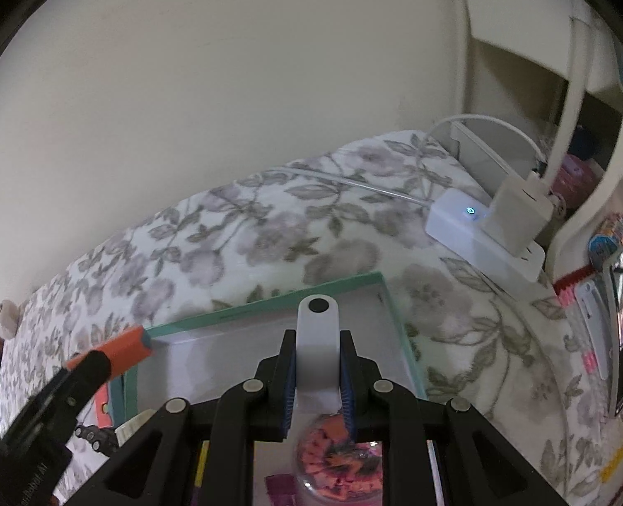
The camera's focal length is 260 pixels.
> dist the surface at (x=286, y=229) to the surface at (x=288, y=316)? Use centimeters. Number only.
9.7
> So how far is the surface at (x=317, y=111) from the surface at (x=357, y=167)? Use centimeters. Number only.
10.3
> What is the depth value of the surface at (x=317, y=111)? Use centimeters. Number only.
31.4
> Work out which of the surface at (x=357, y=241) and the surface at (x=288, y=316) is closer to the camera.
surface at (x=288, y=316)
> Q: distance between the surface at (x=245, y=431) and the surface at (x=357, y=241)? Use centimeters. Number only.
19.8
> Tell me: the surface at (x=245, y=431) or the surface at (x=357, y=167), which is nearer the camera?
surface at (x=245, y=431)
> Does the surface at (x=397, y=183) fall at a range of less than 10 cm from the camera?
No
